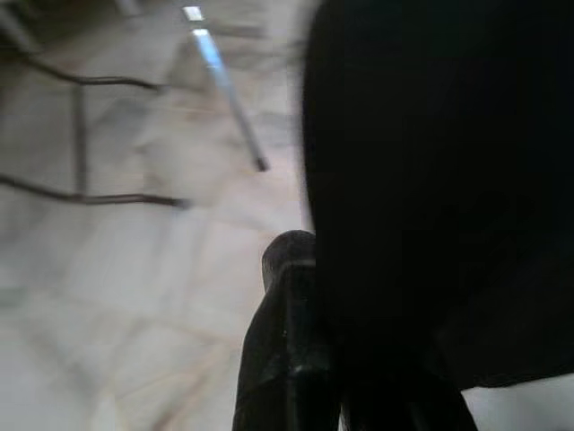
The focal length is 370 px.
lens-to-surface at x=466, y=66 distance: 71 millimetres.
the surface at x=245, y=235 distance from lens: 851 millimetres.
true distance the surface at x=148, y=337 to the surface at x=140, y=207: 327 millimetres.
